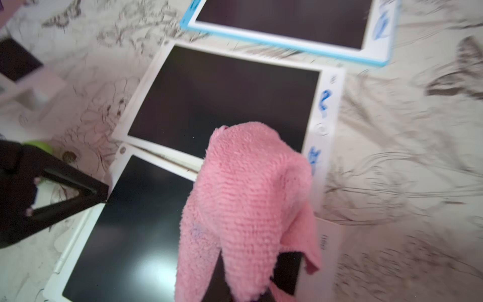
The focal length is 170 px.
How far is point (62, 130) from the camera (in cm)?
24.1
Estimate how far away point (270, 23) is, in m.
0.245
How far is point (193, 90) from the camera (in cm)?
22.6
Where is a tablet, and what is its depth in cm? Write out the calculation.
Location: (344, 28)
Edges: (209, 32), (394, 32)
Apparent span = 394 - 209 = 185 px
True span ≈ 24.4 cm
Depth = focal length × true span / apparent span = 170 × 24.4 / 185 = 22.4 cm
